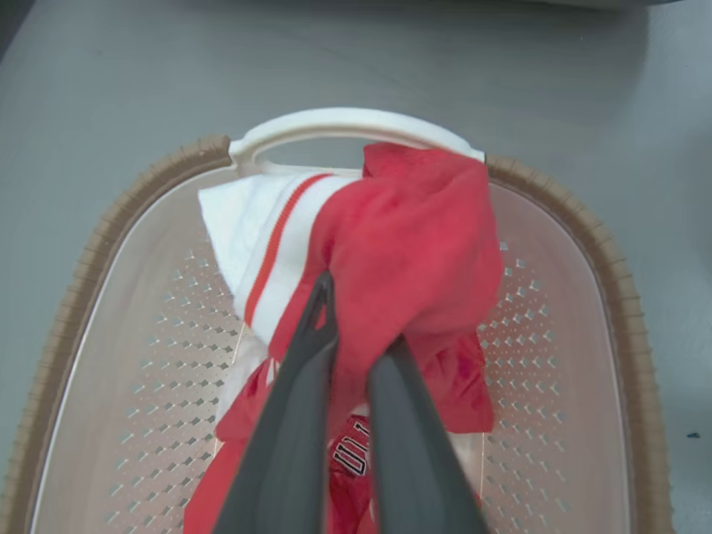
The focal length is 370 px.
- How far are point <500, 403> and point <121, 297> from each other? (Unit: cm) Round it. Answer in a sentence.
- Between point <500, 403> and point <121, 297>, the distance is 22 cm.
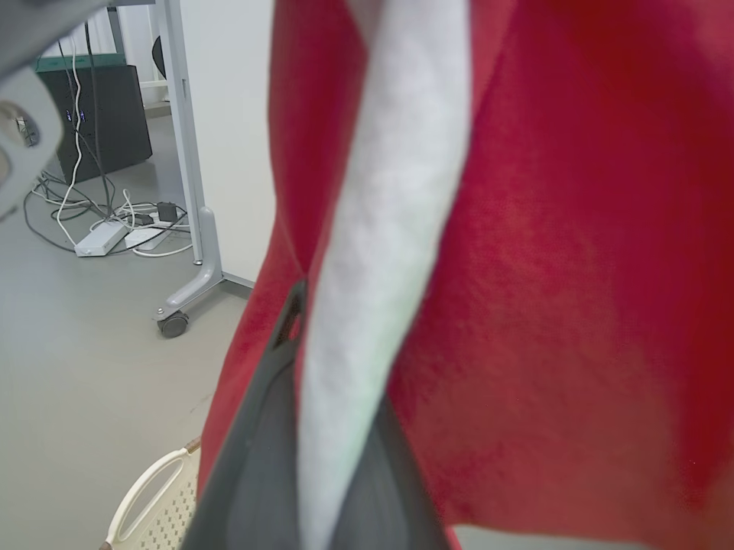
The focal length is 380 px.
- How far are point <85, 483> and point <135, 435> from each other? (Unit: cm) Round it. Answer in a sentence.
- Between point <85, 483> and point <135, 435>, the distance is 10 cm.
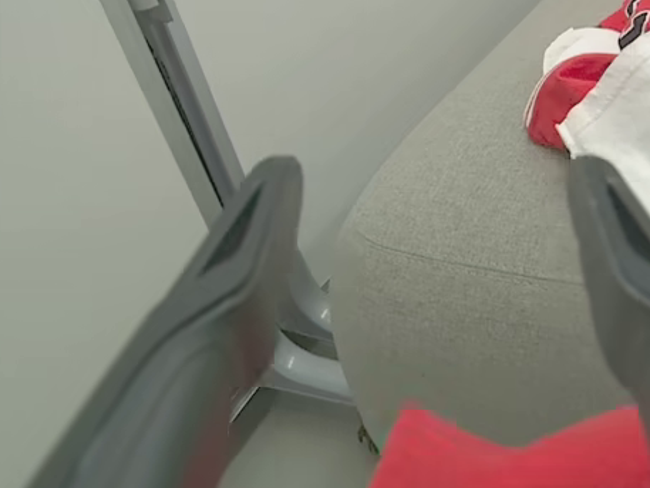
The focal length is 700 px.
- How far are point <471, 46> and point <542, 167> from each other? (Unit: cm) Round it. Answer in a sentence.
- Between point <471, 46> and point <542, 167>, the distance is 74 cm.
